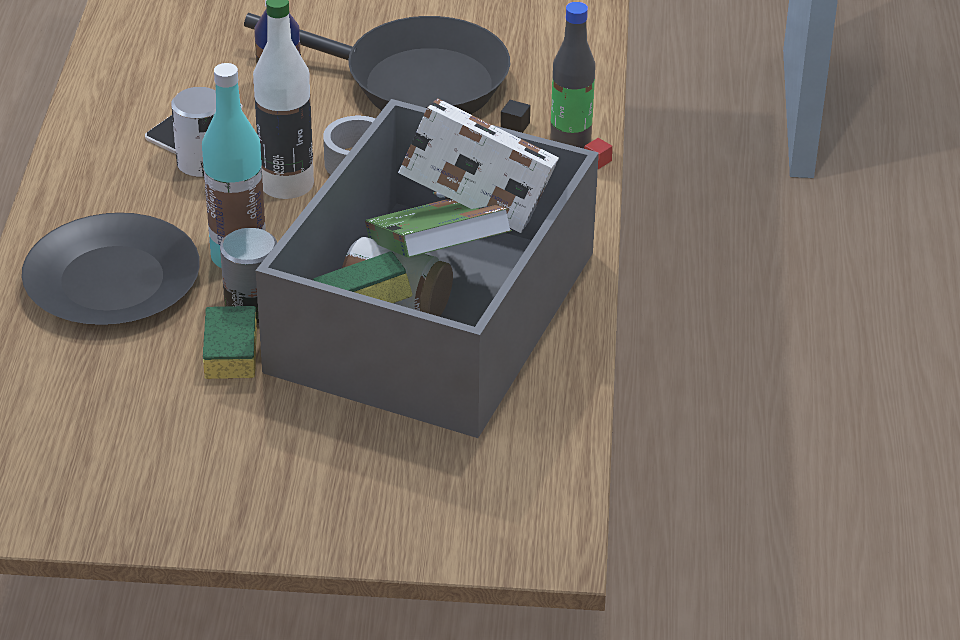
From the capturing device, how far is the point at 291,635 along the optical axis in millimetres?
3649

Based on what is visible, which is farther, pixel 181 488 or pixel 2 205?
pixel 2 205

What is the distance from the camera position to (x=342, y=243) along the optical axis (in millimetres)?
3059

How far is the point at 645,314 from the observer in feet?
13.962

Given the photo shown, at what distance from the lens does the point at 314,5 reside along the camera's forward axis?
11.812 ft

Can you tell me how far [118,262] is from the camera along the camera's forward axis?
3107 mm

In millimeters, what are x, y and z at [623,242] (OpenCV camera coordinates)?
(275, -149, 4416)

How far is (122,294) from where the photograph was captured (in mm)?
3056

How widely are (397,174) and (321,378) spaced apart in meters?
0.397

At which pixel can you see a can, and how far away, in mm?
(192, 127), 3198 mm

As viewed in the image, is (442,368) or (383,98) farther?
(383,98)

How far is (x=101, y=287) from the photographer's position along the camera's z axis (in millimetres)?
3066

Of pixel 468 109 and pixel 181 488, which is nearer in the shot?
pixel 181 488

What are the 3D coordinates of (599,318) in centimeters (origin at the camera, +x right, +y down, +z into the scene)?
(15.8, -0.2, 303.7)

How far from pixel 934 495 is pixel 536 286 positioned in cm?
125.2

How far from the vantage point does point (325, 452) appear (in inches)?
111.72

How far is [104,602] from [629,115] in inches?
64.28
